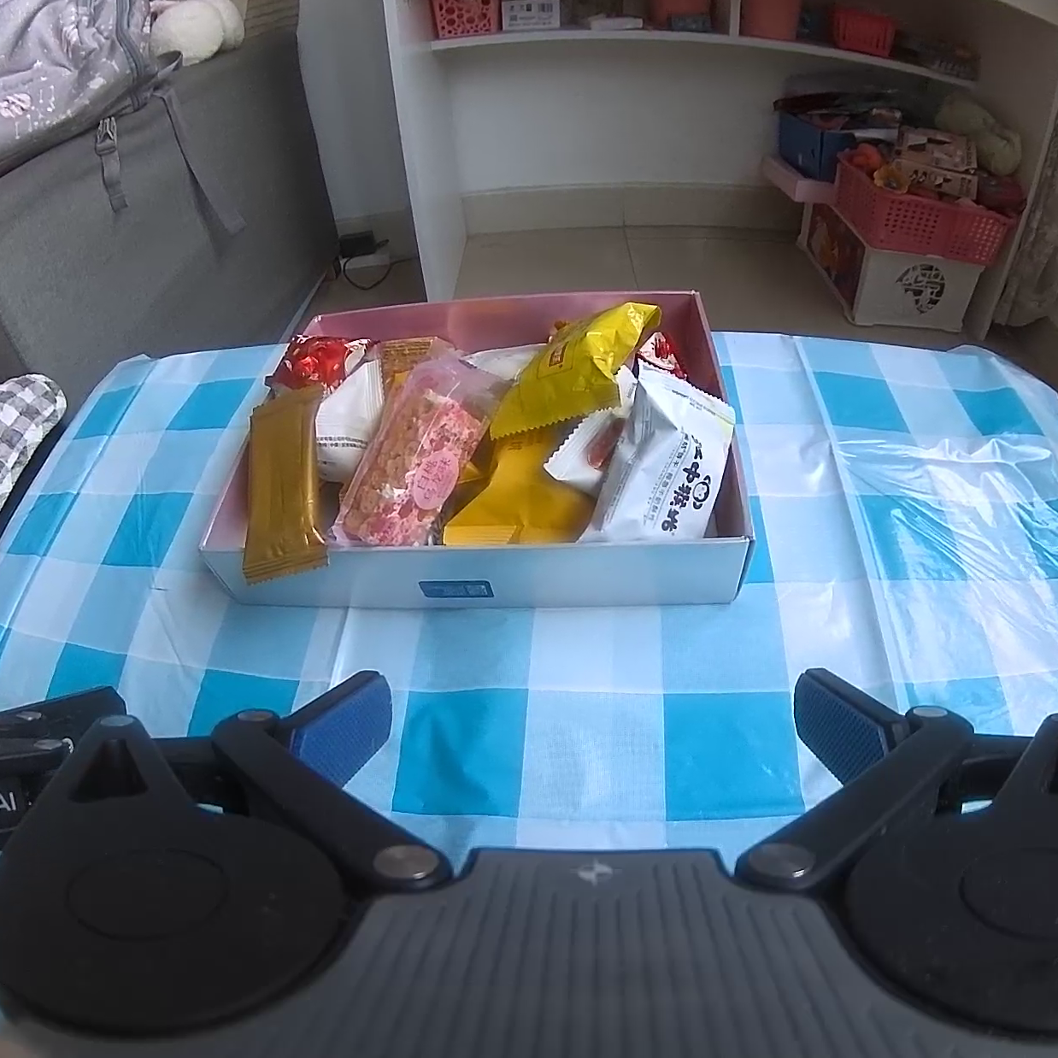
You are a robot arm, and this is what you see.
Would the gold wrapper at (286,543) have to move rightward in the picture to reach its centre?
yes
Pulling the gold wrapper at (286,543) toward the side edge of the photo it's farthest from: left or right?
right
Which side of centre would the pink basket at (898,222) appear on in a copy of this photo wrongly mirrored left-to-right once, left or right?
left
